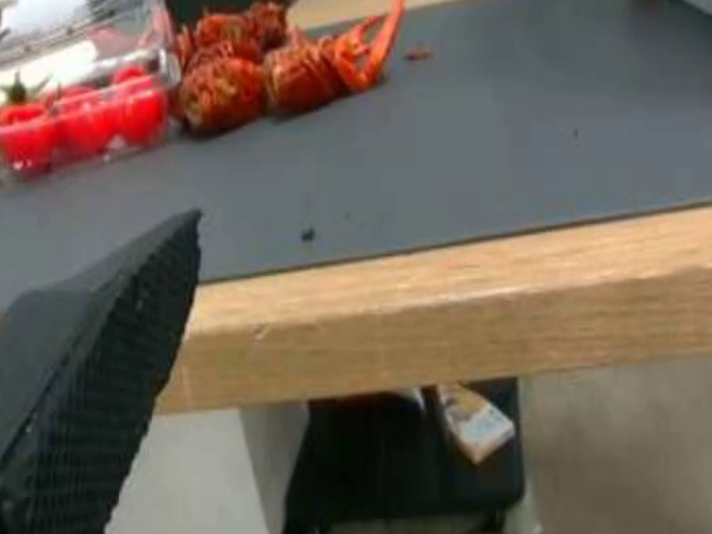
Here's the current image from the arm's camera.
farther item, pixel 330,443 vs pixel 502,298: pixel 330,443
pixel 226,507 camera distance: 4.0 feet
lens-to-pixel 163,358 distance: 0.4 feet
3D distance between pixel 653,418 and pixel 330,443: 2.2 feet
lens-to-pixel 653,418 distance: 4.3 feet
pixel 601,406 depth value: 4.5 feet
